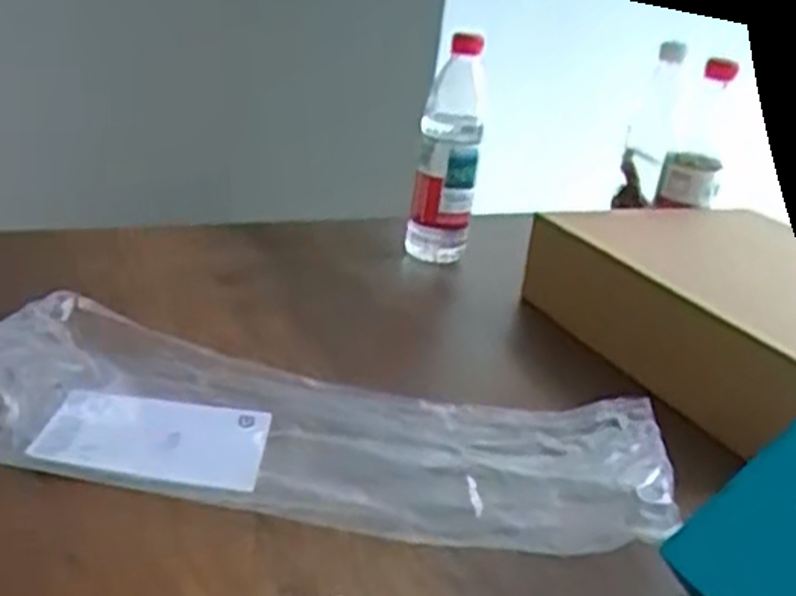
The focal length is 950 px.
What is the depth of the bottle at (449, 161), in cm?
96.5
